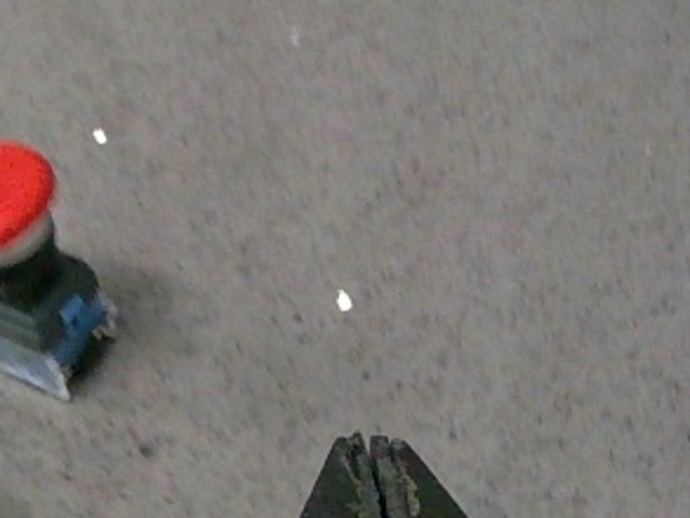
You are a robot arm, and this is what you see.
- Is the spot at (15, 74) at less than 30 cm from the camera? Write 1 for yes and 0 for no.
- 0
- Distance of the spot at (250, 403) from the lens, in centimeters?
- Around 29.1 cm.
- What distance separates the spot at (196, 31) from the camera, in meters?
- Around 0.420 m.
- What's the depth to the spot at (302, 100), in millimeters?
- Around 387 mm.
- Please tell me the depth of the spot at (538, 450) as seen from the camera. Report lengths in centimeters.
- Around 28.0 cm.
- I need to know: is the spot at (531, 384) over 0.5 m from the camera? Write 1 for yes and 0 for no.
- 0
